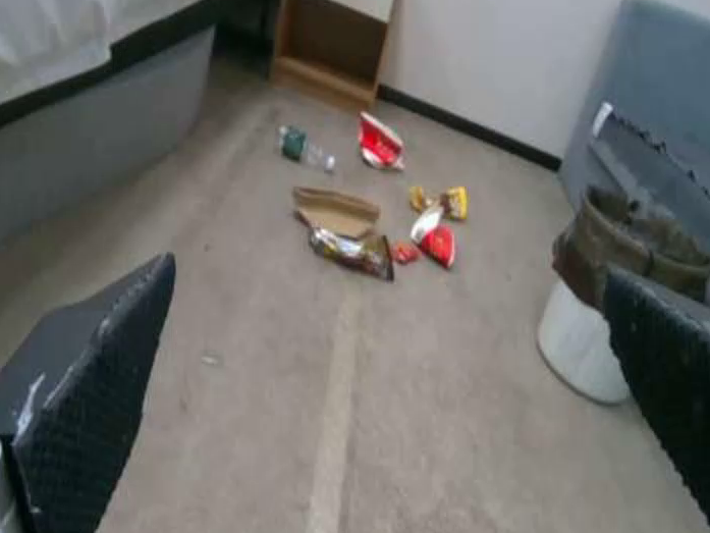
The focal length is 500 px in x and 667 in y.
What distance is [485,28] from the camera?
2.005 metres

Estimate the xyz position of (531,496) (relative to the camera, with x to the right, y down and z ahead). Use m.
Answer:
(0.267, 0.263, 0.777)

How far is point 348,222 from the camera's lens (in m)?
1.177

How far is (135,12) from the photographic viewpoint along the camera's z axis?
0.786m

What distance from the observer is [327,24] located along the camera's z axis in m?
1.995

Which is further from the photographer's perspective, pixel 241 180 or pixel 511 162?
pixel 511 162

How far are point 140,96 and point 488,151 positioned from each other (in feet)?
4.866

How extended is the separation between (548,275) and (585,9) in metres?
0.996

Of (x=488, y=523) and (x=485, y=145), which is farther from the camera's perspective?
(x=485, y=145)

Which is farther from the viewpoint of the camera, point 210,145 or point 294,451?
point 210,145

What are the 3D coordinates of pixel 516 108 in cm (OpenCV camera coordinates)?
(66.7, -49.1, 210.8)

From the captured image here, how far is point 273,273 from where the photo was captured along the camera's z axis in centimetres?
97.0

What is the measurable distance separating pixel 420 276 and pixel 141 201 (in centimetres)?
61.8

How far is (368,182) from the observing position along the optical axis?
1.447 m

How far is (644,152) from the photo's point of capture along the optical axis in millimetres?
1440

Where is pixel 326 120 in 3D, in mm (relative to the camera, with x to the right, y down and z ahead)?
(-100, -375, 1712)

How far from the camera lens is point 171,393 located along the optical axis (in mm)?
677

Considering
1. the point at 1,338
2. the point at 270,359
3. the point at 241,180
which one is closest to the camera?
the point at 1,338

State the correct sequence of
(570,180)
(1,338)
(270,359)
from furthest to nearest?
(570,180)
(270,359)
(1,338)

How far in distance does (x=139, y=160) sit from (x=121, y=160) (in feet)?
0.182

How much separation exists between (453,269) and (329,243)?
33.8 centimetres

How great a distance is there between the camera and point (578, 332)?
0.996 metres

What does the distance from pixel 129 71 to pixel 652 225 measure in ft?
3.583
